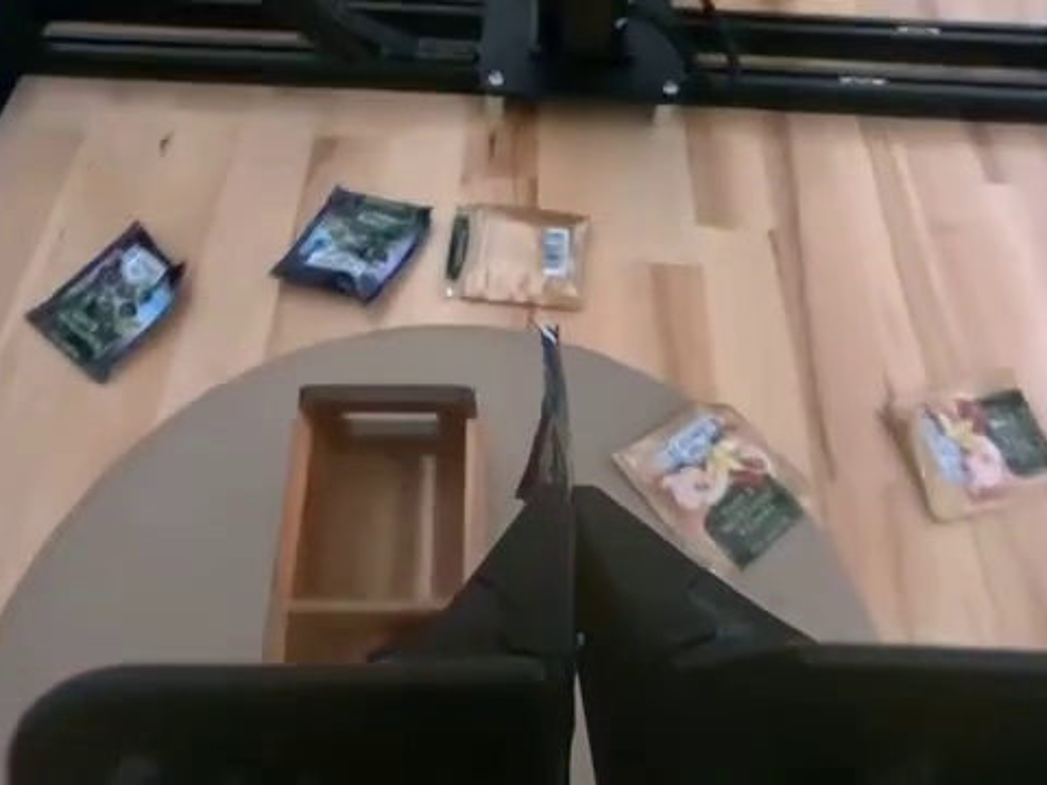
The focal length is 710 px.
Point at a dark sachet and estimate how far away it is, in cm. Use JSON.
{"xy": [101, 315], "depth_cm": 36.0}
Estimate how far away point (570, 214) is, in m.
0.41
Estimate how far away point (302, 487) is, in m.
0.28
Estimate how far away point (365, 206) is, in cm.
40.4
